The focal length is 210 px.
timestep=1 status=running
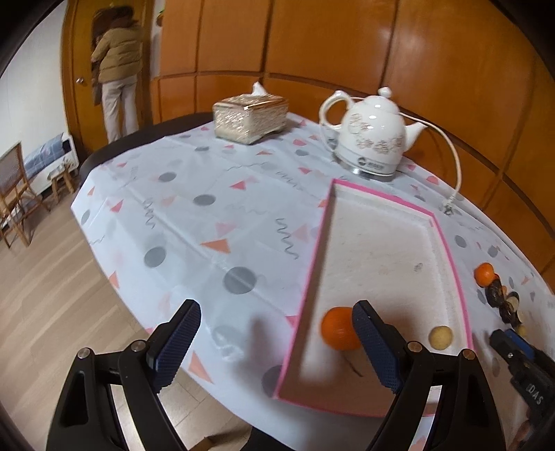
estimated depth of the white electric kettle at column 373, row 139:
0.336 metres
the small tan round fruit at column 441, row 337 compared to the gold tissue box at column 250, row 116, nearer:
the small tan round fruit
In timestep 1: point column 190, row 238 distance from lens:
0.226 metres
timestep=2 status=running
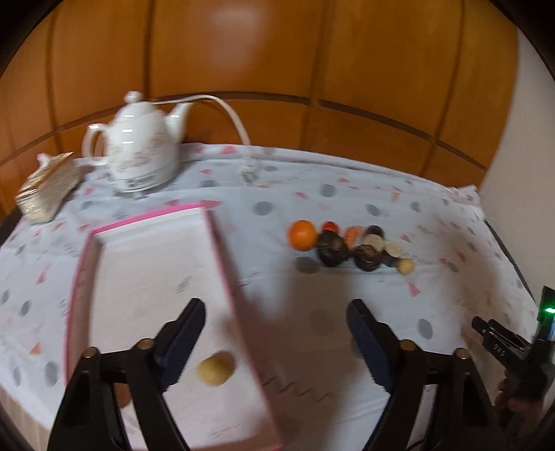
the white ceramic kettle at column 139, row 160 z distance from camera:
0.289 metres
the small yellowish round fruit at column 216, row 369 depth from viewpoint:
0.142 metres
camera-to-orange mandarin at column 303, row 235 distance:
0.258 metres
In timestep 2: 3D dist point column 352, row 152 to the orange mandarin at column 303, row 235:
0.348 metres
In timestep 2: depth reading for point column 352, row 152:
0.478 metres
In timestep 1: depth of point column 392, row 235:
0.269 metres
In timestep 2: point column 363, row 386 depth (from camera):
0.158 metres
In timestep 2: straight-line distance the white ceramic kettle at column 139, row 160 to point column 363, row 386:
0.440 metres
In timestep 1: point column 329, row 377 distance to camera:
0.138 metres
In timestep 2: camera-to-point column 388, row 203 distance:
0.402 metres
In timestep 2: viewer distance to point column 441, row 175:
0.514 metres
